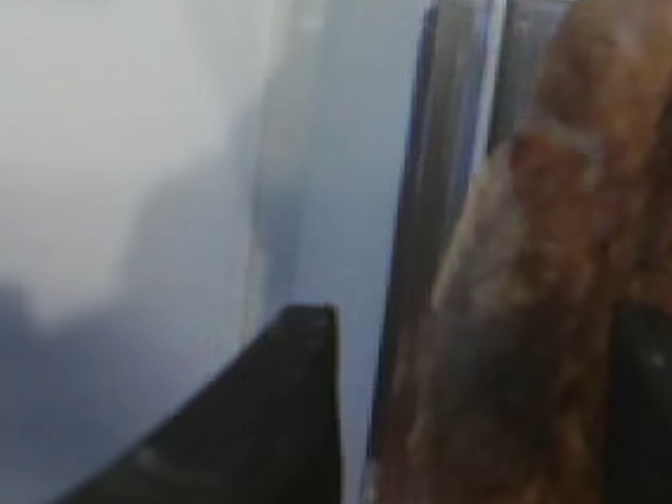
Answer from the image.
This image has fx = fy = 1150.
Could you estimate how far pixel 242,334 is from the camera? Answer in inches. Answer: 8 in
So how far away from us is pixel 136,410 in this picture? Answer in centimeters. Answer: 19 cm
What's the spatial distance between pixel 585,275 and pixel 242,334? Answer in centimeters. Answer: 8 cm
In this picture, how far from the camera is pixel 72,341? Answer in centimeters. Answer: 19 cm
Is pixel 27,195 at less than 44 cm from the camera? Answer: yes
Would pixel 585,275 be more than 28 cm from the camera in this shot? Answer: no
